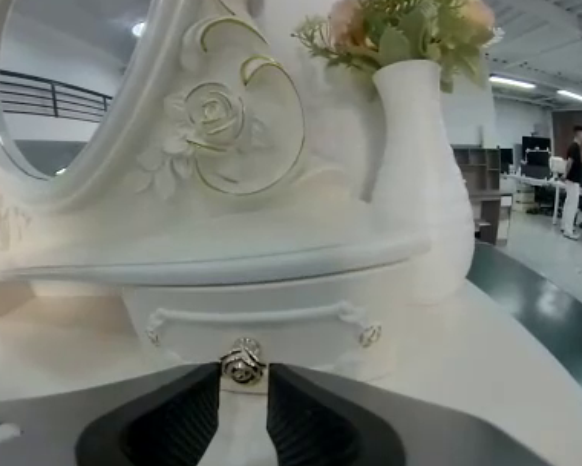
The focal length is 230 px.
Find the real distance, not the image one, between the raised shelf at (216,269) and the surface at (138,367). Use cm. Digits only.
13.1

In this image, which is closer: the surface at (340,399) or the raised shelf at (216,269)?
surface at (340,399)

In this picture, how far from the camera is the surface at (336,172)? Use cm. Digits only.
23.3

Which is farther away in this picture, the surface at (150,264) or the surface at (176,124)?
surface at (176,124)

How far back from the lens is the surface at (360,132)? Use cm. Digits only.
24.0

What's the camera's distance to the surface at (317,420)? Use cm. Digits only.
6.8

Length of the straight line joining the surface at (336,172) and the surface at (150,264)? Use cm. Digits only.
18.8

